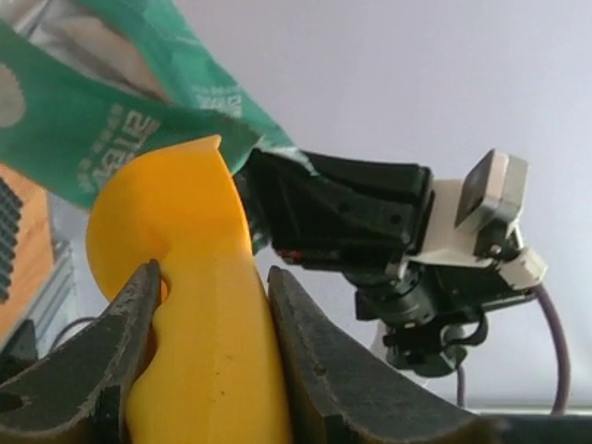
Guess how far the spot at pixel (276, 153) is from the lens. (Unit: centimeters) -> The camera is 39.3 centimeters from the spot at pixel (276, 153).
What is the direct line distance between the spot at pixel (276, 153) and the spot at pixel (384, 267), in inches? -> About 3.9 inches apart.
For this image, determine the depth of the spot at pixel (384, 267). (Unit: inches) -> About 16.1 inches from the camera.
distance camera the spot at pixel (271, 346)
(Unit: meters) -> 0.108 meters, roughly.
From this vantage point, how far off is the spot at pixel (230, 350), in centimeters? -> Roughly 10.3 centimeters from the viewpoint.
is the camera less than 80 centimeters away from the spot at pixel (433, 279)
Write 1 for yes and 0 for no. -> 1
